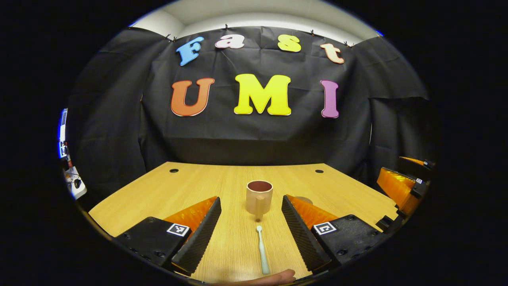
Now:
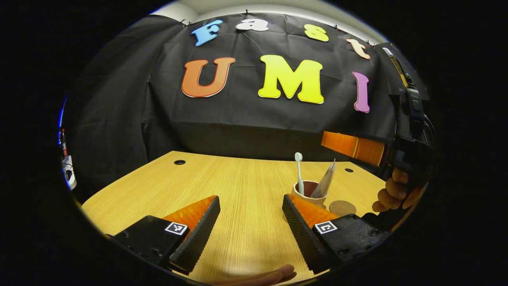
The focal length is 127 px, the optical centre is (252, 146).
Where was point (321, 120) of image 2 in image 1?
[289, 130]
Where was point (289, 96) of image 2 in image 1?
[259, 111]
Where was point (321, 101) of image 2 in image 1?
[289, 112]
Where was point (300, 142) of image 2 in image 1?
[272, 149]
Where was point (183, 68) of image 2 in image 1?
[171, 88]
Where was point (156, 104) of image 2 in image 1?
[150, 122]
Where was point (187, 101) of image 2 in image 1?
[176, 120]
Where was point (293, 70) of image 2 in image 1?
[263, 86]
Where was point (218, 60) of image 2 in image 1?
[200, 81]
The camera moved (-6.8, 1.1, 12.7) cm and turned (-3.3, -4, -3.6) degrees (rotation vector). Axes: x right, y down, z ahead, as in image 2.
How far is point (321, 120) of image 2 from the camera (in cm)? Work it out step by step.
In image 1: (289, 130)
Lens distortion: too large to triangulate
Depth by eye: about 54.8 cm
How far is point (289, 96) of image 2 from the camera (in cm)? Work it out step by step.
In image 1: (259, 111)
Lens distortion: too large to triangulate
Depth by eye: about 53.7 cm
